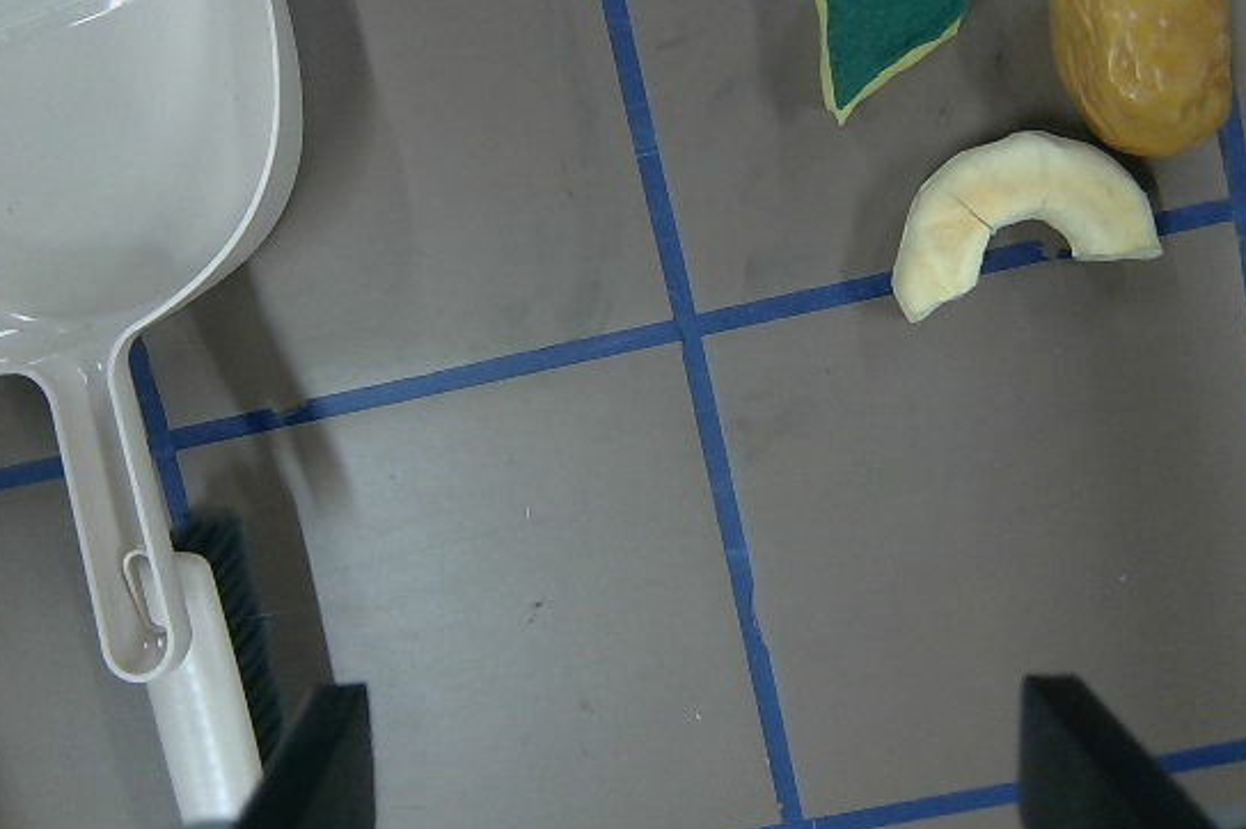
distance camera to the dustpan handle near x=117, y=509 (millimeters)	408
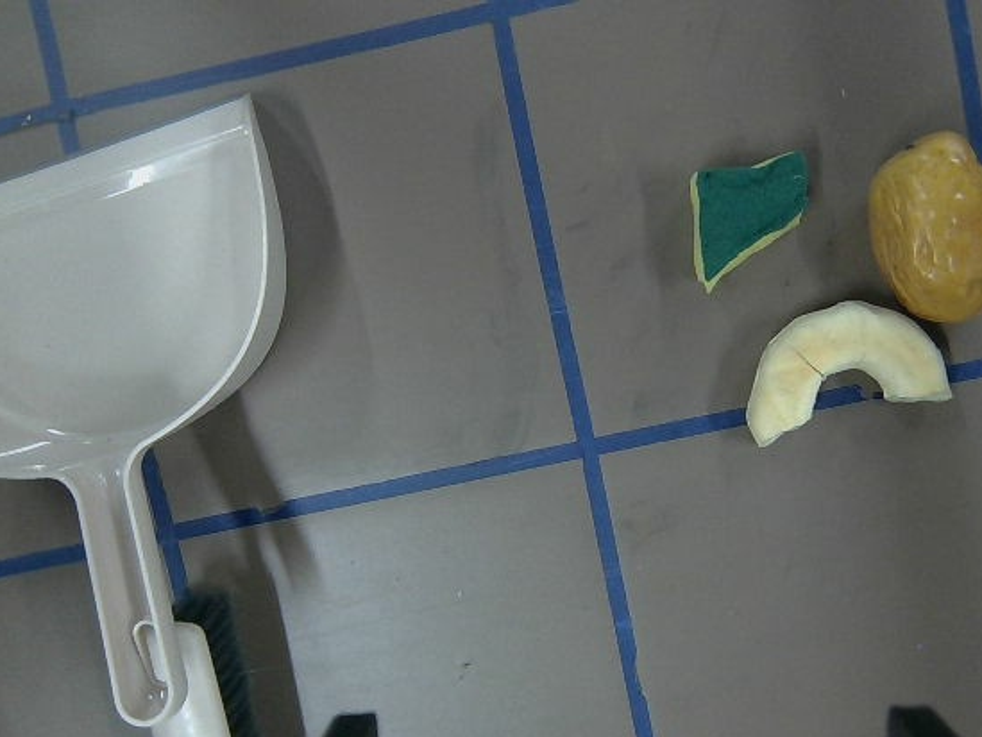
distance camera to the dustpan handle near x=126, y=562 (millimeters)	398
